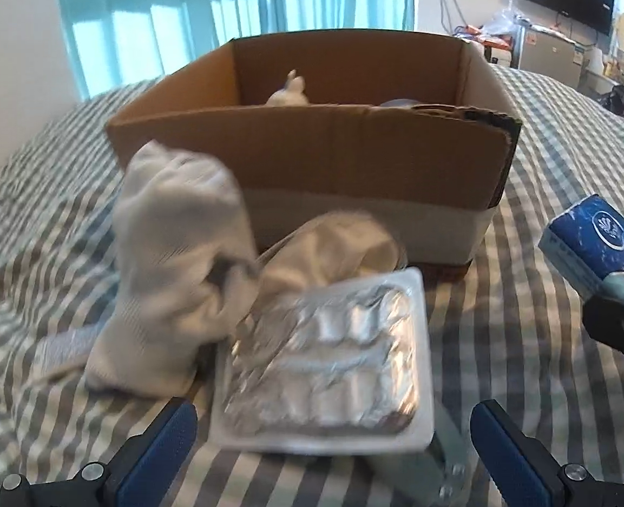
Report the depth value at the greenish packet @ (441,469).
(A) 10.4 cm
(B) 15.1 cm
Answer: (A)
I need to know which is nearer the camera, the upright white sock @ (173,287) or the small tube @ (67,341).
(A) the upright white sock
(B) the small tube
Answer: (A)
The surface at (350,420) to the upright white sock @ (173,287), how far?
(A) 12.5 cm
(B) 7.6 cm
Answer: (B)
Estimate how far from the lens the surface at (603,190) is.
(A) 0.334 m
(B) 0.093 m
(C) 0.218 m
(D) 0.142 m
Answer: (C)
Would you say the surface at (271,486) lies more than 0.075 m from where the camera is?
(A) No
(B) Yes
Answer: (B)
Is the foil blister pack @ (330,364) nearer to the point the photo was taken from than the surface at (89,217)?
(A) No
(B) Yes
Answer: (B)
